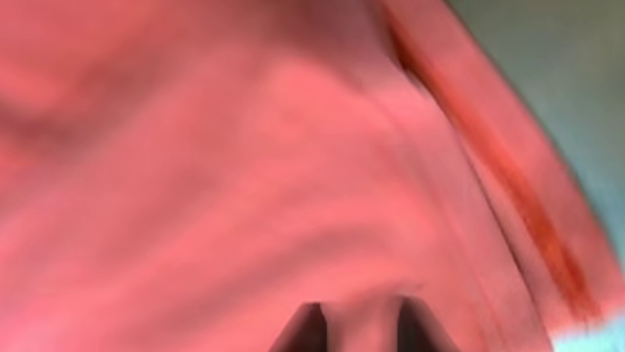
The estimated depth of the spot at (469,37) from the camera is 0.135m.
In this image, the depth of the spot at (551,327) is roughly 0.169m.
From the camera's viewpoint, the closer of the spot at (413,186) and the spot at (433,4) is the spot at (433,4).
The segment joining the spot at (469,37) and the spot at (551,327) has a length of 0.096m.
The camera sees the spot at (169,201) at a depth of 0.163m.
